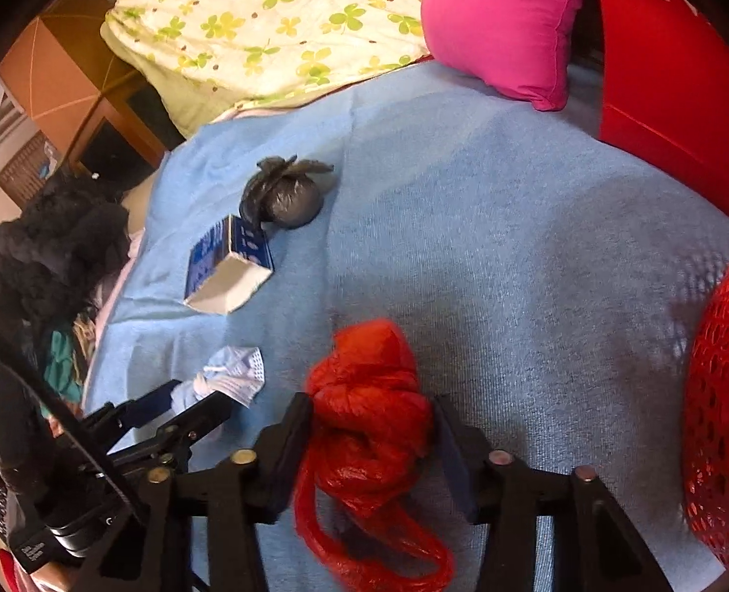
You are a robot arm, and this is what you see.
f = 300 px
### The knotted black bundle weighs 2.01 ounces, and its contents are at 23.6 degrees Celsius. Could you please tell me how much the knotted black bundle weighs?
2.01 ounces

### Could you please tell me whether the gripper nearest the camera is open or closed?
The gripper is open, with its jaws apart.

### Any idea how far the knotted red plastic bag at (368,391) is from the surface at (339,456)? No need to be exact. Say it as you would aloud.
Three centimetres

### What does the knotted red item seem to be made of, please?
Thin plastic

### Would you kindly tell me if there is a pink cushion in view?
Yes, there is a pink cushion near the top of the photo.

